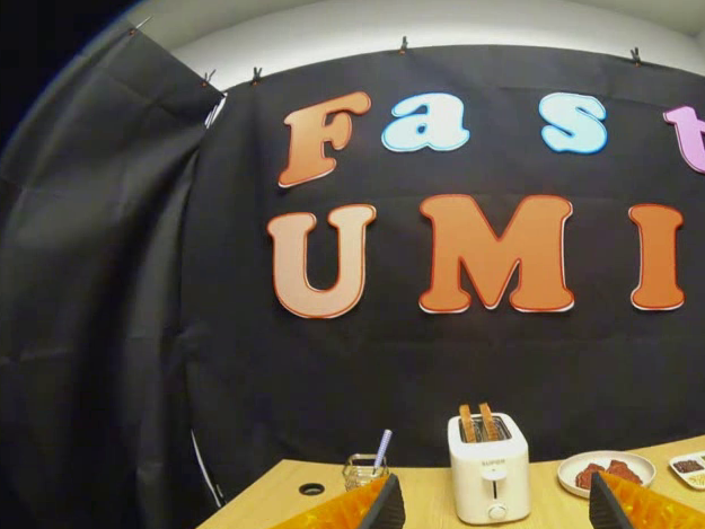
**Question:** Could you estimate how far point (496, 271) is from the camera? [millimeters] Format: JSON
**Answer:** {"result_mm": 742}

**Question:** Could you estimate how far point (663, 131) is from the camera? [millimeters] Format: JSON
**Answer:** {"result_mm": 697}

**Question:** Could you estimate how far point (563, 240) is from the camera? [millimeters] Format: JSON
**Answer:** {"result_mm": 716}

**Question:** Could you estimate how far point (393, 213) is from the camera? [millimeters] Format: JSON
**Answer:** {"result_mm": 835}

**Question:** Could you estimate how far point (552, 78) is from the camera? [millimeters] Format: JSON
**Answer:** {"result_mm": 810}

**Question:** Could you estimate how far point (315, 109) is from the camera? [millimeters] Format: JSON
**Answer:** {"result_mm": 967}

